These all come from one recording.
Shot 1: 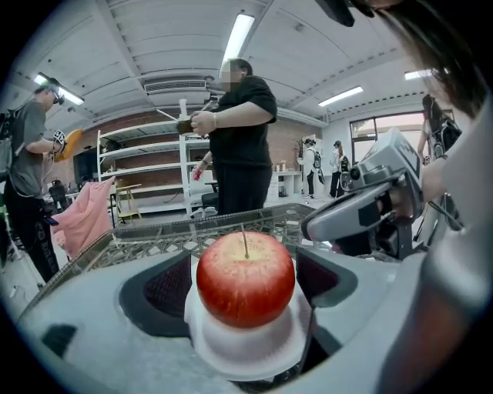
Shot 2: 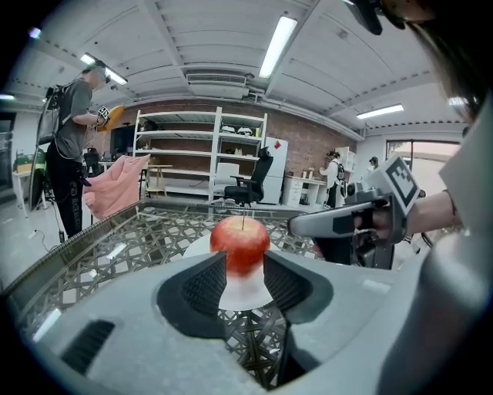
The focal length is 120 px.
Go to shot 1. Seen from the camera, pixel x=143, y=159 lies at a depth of 2.30 meters.
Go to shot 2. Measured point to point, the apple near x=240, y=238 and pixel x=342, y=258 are 0.15 meters apart.
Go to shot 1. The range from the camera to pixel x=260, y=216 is 0.35 meters.
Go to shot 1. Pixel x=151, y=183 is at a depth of 2.46 meters.
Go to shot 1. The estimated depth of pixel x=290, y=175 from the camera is 3.39 meters.
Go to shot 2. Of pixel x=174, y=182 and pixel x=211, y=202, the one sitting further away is pixel x=174, y=182.
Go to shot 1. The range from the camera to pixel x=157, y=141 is 2.36 meters.
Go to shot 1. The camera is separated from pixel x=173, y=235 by 0.25 meters.
